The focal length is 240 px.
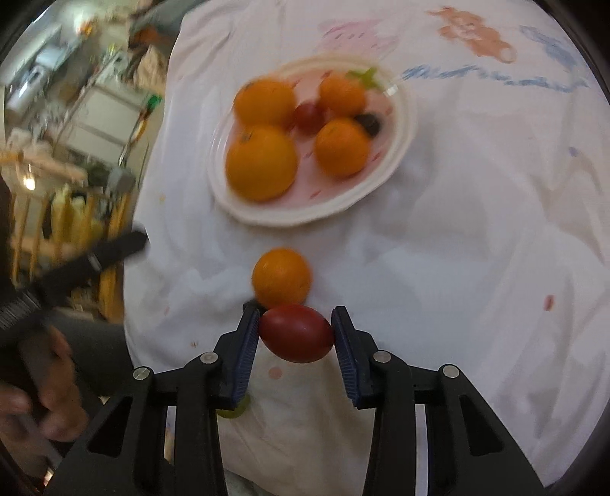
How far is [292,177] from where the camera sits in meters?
0.177

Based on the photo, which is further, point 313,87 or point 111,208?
point 111,208

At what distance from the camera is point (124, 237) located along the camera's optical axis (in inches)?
4.17

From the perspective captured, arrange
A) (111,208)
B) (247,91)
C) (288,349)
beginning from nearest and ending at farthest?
(288,349), (247,91), (111,208)

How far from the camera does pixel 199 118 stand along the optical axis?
258 mm

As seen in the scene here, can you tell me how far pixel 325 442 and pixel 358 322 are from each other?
8.6 centimetres

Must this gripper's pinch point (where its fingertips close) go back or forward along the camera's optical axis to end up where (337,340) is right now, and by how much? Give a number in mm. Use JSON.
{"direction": "back", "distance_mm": 27}

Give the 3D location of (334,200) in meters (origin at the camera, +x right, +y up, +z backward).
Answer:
(0.027, 0.037, -0.156)

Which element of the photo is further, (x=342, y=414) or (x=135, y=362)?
(x=135, y=362)

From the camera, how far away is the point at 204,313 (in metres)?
0.193

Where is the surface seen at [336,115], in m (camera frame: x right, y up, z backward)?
(0.034, 0.114, -0.168)

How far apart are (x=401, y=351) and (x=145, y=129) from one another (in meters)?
2.506

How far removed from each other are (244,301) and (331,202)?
0.333 feet

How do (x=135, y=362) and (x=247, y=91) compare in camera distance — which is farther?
(x=135, y=362)

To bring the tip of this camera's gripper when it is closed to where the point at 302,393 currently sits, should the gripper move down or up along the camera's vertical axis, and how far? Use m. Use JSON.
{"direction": "down", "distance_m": 0.056}

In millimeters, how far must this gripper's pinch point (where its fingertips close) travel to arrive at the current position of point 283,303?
21

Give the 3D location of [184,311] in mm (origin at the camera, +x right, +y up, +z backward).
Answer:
(-105, -54, -201)

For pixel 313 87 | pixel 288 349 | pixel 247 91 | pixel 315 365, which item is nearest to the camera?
pixel 288 349

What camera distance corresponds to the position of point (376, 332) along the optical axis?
0.131 metres

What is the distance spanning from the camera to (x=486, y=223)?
109 mm

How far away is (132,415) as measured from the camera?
0.043 m

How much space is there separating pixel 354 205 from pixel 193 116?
0.843 feet

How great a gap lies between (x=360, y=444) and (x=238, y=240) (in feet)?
0.599

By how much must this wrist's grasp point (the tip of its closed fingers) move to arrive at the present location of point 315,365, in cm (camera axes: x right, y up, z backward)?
(1.1, -3.5, -1.1)

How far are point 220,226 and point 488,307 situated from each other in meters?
0.220

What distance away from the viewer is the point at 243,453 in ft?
0.453

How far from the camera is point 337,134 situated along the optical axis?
146 mm
